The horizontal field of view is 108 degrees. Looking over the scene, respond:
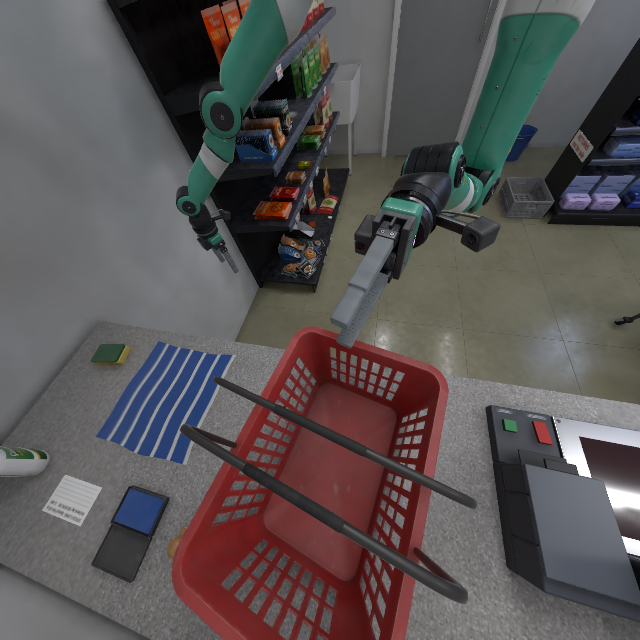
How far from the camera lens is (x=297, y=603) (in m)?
0.440

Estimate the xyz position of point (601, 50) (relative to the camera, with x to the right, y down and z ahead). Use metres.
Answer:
(2.541, -2.433, 2.097)

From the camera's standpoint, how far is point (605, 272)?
1.758 m

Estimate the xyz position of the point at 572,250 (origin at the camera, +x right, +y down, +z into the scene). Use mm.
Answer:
(2067, -569, 1902)

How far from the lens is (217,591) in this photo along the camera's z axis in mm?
314

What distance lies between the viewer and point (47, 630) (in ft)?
1.351

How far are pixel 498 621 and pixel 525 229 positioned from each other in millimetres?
2643

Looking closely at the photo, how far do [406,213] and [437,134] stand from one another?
3.542 m

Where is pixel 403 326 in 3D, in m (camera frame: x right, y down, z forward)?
(0.621, 0.048, 1.728)

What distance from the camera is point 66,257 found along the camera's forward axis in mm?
789

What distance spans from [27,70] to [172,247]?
0.631 meters

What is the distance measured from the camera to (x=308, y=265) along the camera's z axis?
6.307 ft

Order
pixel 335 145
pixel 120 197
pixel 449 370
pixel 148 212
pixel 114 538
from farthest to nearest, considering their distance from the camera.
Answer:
pixel 335 145
pixel 449 370
pixel 148 212
pixel 120 197
pixel 114 538

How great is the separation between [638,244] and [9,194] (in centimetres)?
362.9

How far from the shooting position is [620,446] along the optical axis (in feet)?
1.577

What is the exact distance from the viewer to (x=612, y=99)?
1.588 meters

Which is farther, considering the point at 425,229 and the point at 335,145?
the point at 335,145

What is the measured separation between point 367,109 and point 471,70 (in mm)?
1051

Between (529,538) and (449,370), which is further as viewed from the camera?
(449,370)

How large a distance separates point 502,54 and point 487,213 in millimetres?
2470

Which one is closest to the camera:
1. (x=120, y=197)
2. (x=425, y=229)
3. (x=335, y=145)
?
(x=425, y=229)

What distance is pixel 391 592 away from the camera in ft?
0.972

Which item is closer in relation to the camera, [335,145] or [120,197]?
[120,197]
